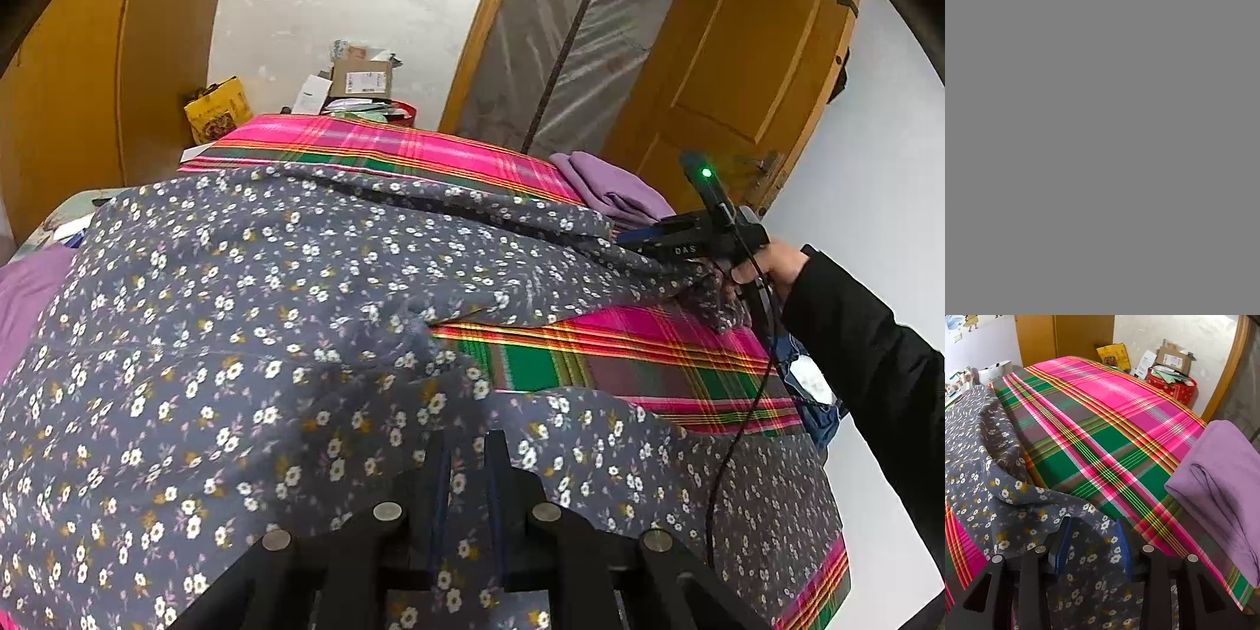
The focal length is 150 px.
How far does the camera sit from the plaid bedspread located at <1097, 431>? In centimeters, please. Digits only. 19.5
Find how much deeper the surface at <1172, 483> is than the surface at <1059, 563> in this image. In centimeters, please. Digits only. 7.8
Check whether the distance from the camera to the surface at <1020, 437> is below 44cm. Yes
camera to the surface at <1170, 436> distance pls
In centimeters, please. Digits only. 20.2
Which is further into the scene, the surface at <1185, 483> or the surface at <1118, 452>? surface at <1118, 452>
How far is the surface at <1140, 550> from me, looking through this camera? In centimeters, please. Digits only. 7.5
